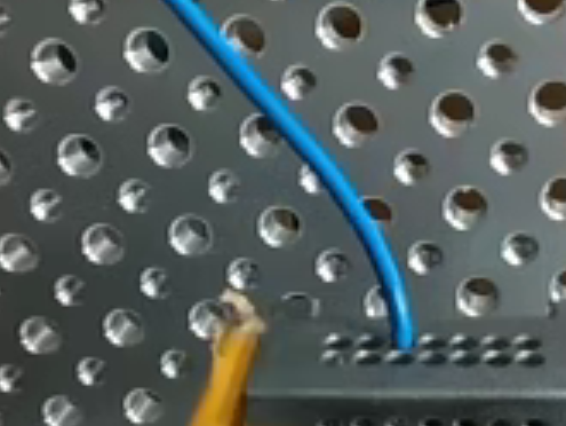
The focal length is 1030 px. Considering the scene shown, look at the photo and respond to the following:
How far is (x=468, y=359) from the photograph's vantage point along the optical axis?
11.7 centimetres

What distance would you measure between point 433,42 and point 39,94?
0.274ft

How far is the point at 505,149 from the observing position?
0.210 m

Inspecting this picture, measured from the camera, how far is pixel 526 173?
0.674 feet

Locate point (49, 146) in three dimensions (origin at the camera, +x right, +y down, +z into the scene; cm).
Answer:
(-4.9, -1.4, 22.8)

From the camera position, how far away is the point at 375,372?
0.377ft

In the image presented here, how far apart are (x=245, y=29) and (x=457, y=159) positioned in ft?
0.167

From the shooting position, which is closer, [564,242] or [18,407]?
[564,242]

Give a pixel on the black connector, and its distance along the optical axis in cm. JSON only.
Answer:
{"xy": [433, 386], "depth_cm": 11.1}

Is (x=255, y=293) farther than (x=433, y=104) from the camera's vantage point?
Yes

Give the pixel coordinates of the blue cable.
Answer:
(217, 42)

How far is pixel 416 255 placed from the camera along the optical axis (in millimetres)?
219

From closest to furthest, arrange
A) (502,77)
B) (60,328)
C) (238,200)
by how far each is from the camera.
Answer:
(502,77), (238,200), (60,328)

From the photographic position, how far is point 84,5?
0.716 feet

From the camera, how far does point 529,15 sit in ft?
0.644

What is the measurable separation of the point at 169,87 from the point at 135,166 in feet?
0.063

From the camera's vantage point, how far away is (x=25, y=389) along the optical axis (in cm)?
25.0

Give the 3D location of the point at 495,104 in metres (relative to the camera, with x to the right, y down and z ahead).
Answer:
(0.042, -0.022, 0.202)

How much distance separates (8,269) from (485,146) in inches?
4.34
